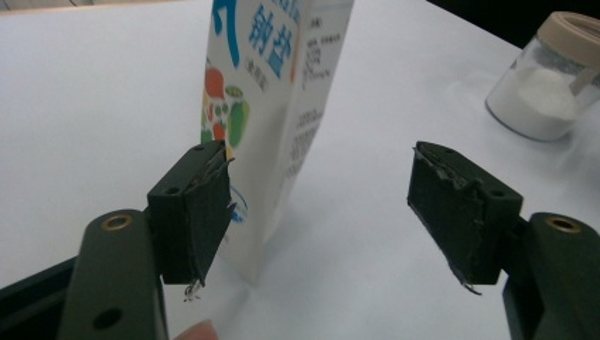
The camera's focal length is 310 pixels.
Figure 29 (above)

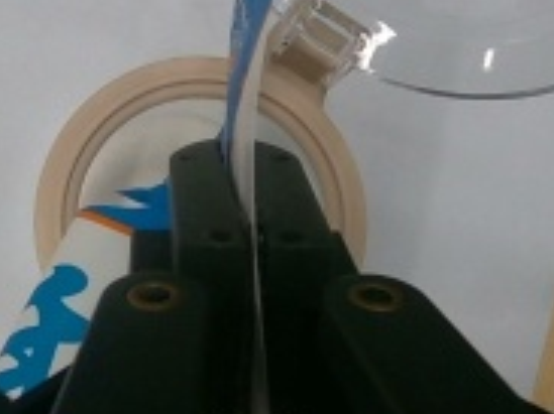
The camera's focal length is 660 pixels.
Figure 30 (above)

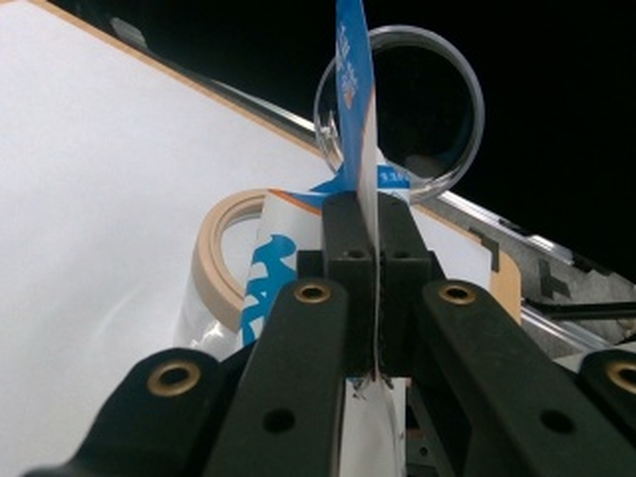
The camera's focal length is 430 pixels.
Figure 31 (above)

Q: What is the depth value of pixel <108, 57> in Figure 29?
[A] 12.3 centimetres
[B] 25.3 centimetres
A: B
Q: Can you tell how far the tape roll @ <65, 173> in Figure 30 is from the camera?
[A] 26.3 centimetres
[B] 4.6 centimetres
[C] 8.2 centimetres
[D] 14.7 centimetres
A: D
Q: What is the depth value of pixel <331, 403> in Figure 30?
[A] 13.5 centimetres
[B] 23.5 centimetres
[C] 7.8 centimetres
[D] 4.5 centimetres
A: C
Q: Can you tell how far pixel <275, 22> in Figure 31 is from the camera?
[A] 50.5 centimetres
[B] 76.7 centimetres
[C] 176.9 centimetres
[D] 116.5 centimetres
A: D
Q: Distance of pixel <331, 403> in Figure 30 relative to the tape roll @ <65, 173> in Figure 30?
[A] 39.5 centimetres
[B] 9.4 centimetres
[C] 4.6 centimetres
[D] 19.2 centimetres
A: B
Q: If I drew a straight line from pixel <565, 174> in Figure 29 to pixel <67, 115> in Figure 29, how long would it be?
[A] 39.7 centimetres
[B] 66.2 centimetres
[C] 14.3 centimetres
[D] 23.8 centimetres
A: A
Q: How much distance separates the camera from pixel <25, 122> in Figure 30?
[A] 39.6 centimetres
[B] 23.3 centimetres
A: B
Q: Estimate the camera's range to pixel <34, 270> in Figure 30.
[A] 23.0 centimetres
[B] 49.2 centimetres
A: A
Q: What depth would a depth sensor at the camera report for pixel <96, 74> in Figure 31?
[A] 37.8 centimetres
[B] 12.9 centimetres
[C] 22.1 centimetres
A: A
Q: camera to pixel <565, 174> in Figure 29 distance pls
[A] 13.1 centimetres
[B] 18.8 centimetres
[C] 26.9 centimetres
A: C
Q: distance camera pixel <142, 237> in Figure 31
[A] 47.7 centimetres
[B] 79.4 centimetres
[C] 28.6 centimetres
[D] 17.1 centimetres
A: C
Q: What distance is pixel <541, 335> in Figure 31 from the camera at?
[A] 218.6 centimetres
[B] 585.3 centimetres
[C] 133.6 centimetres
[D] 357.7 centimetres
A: C
